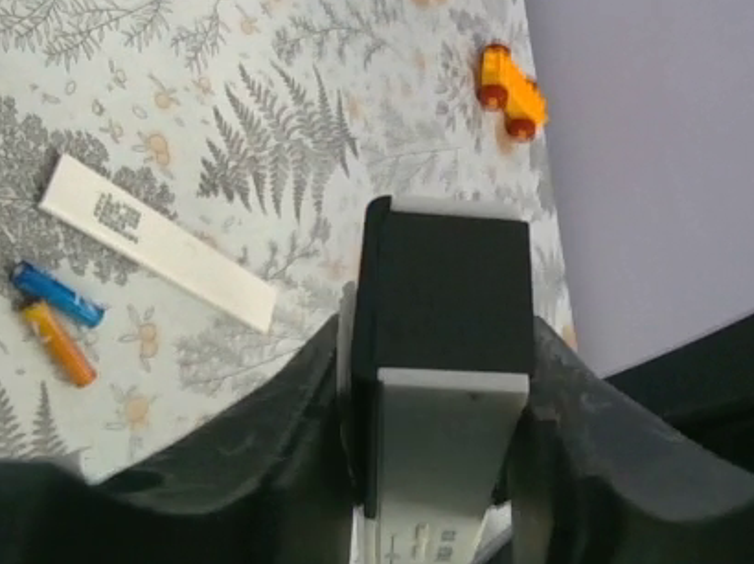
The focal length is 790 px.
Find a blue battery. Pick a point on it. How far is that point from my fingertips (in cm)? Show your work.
Where the fingertips would meet: at (444, 330), depth ≈ 14.9 cm
Blue battery: at (37, 285), depth ≈ 32.8 cm
Ahead = object depth - fingertip depth = 32.8 - 14.9 = 17.9 cm
Right of the fingertips ≈ -17.2 cm
Down from the fingertips ≈ 0.4 cm
Straight-line distance = √(ahead² + right² + down²) = √(17.9² + (-17.2)² + 0.4²) = 24.8 cm
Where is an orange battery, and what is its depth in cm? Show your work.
Pixel: (54, 337)
Opposite edges: (31, 304), (87, 384)
Size in the image = √((87 - 31)² + (384 - 304)²) = 98 px
Real size ≈ 4.2 cm
Distance = focal length · real size / size in the image = 790 · 4.2 / 98 = 33.9 cm
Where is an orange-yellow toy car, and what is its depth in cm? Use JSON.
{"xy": [508, 92], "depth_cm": 74.6}
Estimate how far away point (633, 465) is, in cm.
7.7
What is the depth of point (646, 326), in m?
0.874
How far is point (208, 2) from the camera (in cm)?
45.0
